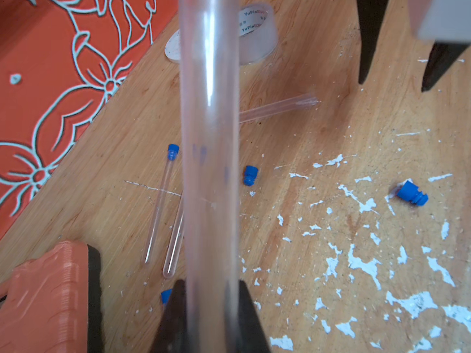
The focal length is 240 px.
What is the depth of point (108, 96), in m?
0.567
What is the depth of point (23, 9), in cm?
41.3
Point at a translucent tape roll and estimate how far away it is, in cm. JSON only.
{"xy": [252, 38], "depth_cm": 38.1}
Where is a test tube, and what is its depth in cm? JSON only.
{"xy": [173, 149], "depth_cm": 36.0}
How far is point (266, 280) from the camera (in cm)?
23.7
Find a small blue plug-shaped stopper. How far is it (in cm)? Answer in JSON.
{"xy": [411, 194], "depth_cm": 21.7}
